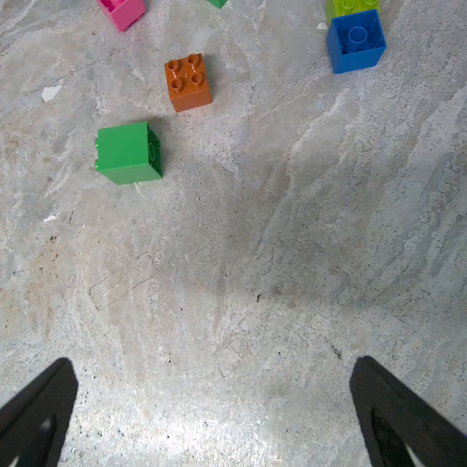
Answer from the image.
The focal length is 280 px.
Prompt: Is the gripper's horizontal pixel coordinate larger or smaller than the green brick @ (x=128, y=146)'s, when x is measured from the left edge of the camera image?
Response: larger

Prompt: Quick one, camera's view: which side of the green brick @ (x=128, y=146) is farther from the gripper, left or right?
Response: left

